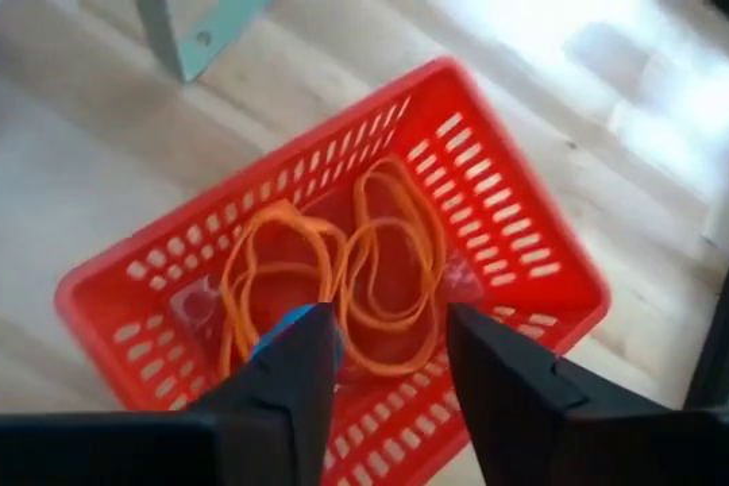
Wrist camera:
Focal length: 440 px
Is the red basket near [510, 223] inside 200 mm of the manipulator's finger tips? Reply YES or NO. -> YES
